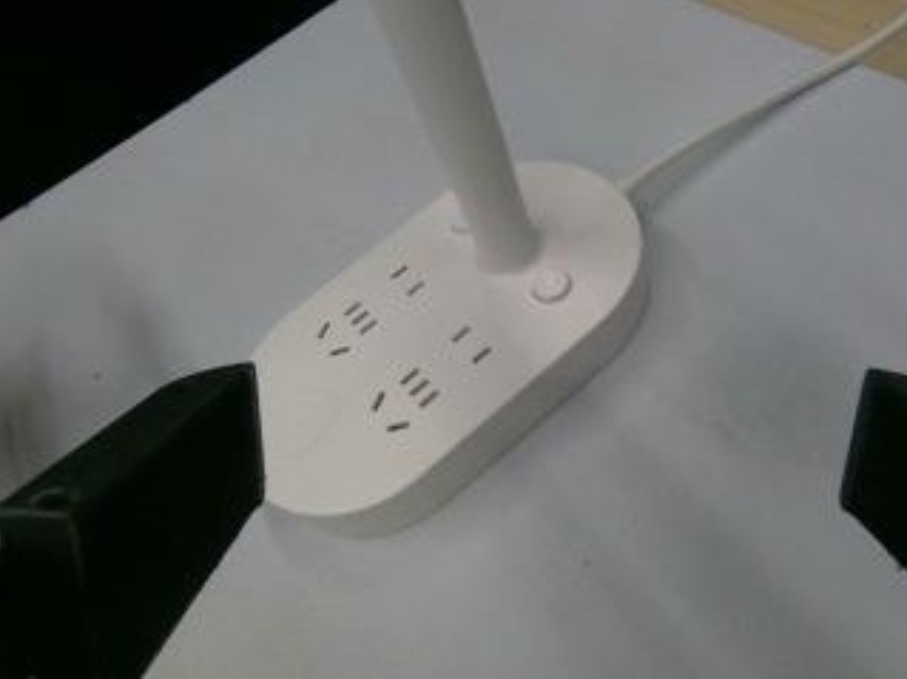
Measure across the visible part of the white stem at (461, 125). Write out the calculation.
Real size ≈ 2.1 cm
Opposite edges: (431, 139), (496, 111)
Apparent size = √((496 - 431)² + (139 - 111)²) = 71 px
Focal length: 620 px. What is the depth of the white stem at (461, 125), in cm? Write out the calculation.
Depth = focal length · real size / apparent size = 620 · 2.1 / 71 = 18.3 cm
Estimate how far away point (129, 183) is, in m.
0.403
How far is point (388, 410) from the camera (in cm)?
22.3
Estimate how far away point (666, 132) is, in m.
0.300
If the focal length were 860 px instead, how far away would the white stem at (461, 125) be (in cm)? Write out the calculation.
Depth = focal length · real size / apparent size = 860 · 2.1 / 71 = 25.4 cm
